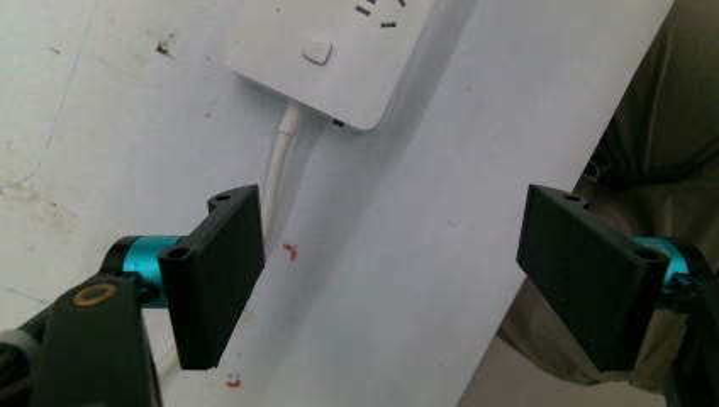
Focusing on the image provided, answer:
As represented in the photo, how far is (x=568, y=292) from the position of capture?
8.8 cm

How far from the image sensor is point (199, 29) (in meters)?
0.205

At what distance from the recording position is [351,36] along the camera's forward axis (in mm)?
183

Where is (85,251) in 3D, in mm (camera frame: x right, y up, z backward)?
(-164, -29, -219)

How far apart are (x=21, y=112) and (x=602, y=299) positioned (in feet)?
0.927

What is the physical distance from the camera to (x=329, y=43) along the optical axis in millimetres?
182

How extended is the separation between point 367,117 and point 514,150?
0.099 m

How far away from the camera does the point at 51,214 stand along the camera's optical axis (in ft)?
0.704

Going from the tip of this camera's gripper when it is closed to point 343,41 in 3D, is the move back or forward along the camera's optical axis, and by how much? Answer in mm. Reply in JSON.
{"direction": "forward", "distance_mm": 71}

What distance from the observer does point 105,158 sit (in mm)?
212

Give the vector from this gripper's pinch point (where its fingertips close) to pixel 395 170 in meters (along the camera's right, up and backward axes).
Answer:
(0.012, 0.022, -0.112)

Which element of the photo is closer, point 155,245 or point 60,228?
point 155,245

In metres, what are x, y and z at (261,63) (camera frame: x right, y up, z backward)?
(-0.048, 0.069, -0.182)

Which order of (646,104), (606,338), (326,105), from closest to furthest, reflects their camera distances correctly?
1. (606,338)
2. (326,105)
3. (646,104)

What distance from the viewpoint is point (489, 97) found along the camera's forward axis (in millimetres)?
220

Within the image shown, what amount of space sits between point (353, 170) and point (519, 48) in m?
0.122

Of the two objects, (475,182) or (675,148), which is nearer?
(475,182)

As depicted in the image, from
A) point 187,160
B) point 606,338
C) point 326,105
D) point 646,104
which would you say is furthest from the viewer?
point 646,104

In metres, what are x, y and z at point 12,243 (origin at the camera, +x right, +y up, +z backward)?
(-0.205, -0.023, -0.216)

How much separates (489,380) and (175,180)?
1.047 meters

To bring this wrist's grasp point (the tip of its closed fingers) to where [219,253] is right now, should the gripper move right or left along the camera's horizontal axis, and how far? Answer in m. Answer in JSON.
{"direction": "left", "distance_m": 0.040}

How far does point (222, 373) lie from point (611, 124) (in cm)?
45.8

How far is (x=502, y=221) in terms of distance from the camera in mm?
232

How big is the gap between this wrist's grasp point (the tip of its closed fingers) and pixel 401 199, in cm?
11.6

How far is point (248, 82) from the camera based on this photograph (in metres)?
0.197

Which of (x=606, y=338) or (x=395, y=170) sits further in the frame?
(x=395, y=170)

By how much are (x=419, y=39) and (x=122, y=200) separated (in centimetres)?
19.8
